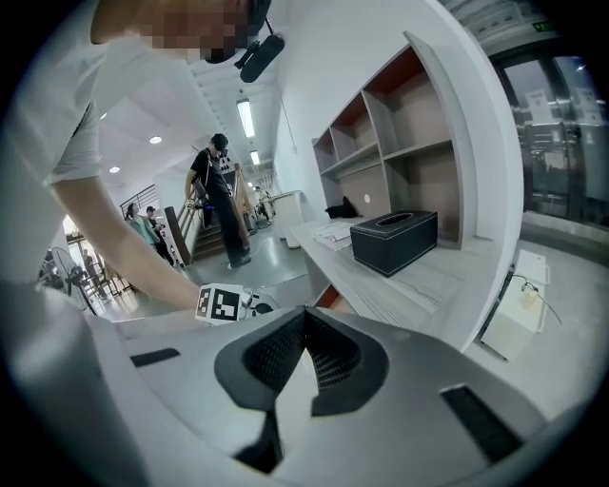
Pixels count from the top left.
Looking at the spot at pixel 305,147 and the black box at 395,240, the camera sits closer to the black box at 395,240.
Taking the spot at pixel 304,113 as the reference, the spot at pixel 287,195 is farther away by 0.756 metres.
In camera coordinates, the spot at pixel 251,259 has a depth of 2.223 metres.
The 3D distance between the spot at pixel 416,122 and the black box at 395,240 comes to 0.475 metres.
